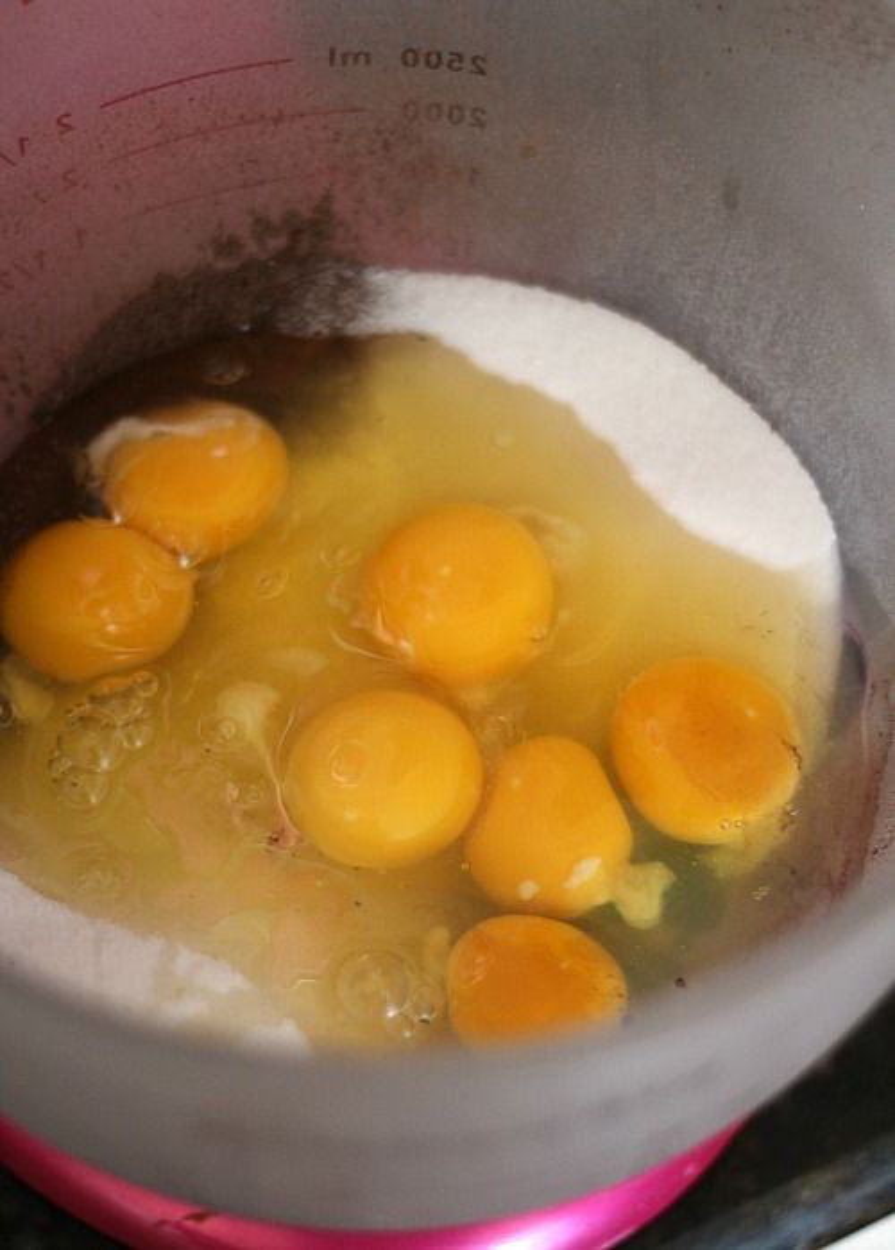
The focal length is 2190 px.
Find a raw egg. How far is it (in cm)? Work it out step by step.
Position in the image: (383, 778)
Opposite edges: (285, 794), (480, 763)
Span in the image = √((480 - 285)² + (794 - 763)²) = 197 px
Actual span ≈ 3.9 cm
Depth = focal length × actual span / span in the image = 2190 × 3.9 / 197 = 43.4 cm
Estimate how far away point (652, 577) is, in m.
0.48
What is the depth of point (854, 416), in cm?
46.9
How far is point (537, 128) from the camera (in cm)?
47.9
